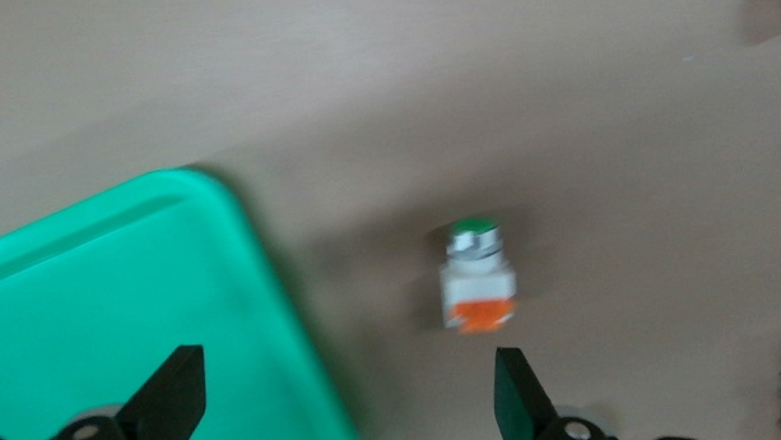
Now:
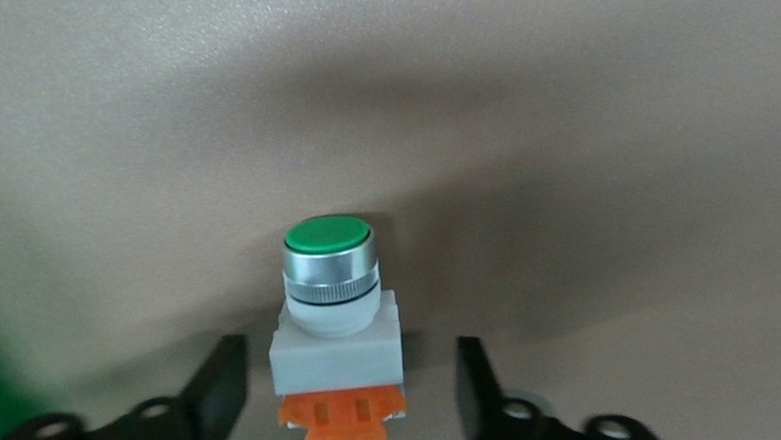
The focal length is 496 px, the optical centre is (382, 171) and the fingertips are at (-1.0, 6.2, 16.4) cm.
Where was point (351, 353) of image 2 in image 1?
[485, 283]
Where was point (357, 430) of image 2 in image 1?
[485, 323]
